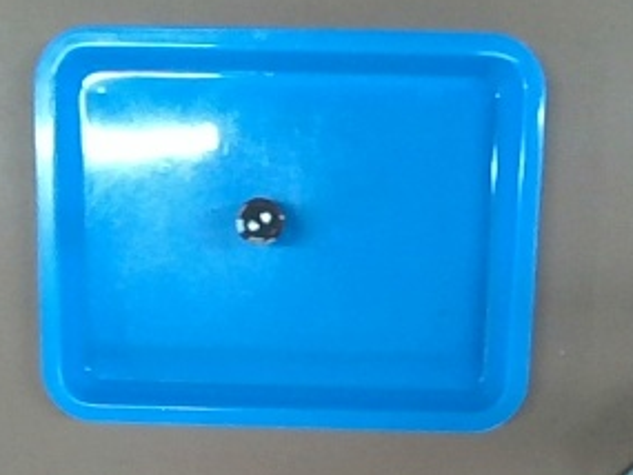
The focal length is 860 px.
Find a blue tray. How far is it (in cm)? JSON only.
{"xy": [387, 143], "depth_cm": 59.4}
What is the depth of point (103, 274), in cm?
61.1
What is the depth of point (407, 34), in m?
0.56
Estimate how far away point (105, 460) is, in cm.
63.3
